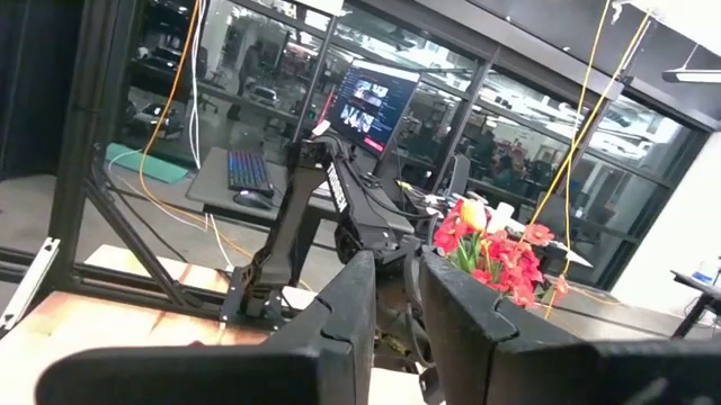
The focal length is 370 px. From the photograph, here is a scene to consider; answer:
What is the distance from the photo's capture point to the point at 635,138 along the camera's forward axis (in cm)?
417.1

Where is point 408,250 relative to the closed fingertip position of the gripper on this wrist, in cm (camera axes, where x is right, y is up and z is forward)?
(3.7, -3.6, 31.2)

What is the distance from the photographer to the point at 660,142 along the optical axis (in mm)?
4223

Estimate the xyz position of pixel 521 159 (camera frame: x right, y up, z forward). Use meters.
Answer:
(1.693, 0.482, 4.015)

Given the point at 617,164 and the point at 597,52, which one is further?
the point at 617,164

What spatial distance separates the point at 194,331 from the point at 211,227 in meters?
2.381

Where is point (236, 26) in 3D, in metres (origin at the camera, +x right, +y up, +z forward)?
(-1.188, 1.594, 3.269)

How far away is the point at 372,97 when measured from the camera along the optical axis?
1.373 m

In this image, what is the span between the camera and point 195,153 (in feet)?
11.304

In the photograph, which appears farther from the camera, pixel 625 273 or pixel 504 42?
pixel 625 273

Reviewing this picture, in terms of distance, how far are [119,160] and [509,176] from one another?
387.4 cm

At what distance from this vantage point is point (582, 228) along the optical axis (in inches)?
175.98

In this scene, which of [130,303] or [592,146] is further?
[592,146]

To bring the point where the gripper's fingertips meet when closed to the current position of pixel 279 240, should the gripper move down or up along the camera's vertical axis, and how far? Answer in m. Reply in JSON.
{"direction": "down", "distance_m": 0.055}

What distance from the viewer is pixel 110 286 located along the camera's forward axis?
0.715 metres

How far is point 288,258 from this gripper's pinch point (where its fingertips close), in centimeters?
65.5

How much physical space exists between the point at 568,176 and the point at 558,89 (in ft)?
3.112

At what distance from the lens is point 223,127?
3.481 metres

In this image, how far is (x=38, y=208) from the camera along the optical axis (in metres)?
2.100

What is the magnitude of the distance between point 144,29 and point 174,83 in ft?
1.595

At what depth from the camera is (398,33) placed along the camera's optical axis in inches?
136.77

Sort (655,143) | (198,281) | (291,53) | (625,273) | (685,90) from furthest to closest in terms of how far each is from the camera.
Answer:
(625,273) → (655,143) → (685,90) → (291,53) → (198,281)

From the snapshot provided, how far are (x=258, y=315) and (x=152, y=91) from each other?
10.678 feet

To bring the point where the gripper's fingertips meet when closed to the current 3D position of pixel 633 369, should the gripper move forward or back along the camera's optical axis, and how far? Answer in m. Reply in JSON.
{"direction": "back", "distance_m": 0.073}

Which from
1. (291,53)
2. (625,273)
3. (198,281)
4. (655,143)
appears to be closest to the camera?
(198,281)

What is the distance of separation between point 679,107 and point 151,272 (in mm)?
5019

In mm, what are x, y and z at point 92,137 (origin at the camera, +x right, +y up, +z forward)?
(-452, 107, 594)
